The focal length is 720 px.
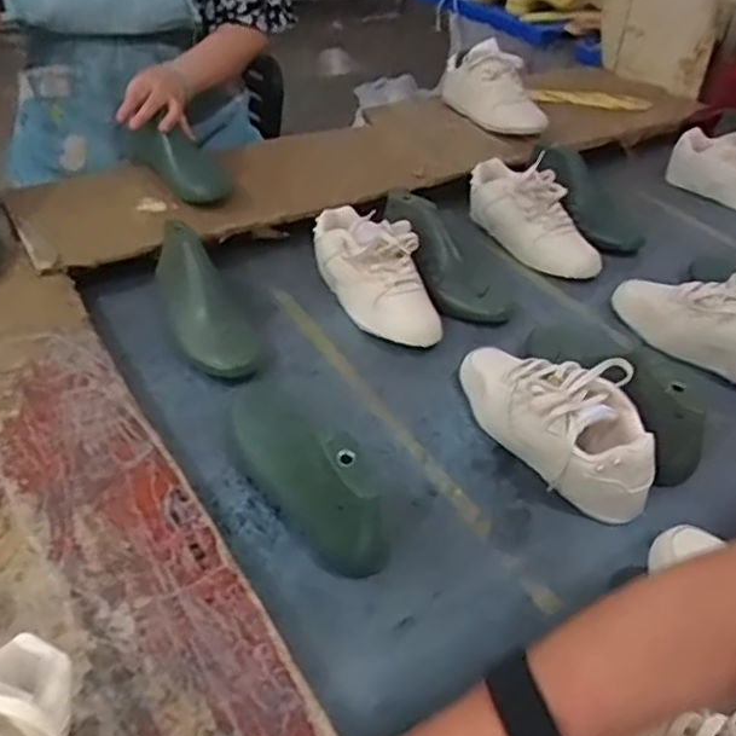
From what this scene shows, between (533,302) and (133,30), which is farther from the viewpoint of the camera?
(133,30)

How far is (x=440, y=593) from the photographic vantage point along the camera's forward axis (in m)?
0.612

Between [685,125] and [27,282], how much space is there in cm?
131.4

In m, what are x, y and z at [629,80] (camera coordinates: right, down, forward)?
(0.593, -0.652, 1.641)

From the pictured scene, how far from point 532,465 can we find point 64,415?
1.547 feet

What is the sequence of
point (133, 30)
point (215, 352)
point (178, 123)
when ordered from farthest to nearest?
point (133, 30)
point (178, 123)
point (215, 352)

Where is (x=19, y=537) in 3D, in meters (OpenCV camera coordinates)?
(-0.288, 0.141, 0.608)

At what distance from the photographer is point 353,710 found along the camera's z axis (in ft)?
1.695

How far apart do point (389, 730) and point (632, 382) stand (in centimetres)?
40.9

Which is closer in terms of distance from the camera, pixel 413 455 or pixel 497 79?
pixel 413 455

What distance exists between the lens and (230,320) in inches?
33.99

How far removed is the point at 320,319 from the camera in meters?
0.956

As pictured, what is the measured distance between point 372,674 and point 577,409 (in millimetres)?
304

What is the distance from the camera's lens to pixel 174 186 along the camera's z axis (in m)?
1.108

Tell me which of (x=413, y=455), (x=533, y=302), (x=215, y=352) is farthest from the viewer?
(x=533, y=302)

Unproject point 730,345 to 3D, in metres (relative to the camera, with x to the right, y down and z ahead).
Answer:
(0.419, -0.026, 0.819)

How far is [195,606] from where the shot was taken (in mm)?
555

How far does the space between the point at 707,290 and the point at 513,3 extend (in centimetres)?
209.4

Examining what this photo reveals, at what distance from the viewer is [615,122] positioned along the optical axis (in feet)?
4.802

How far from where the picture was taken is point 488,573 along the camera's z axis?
633 millimetres

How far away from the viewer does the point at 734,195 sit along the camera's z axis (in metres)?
1.300

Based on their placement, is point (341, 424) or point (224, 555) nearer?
point (224, 555)

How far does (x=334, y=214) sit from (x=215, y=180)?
0.648 feet
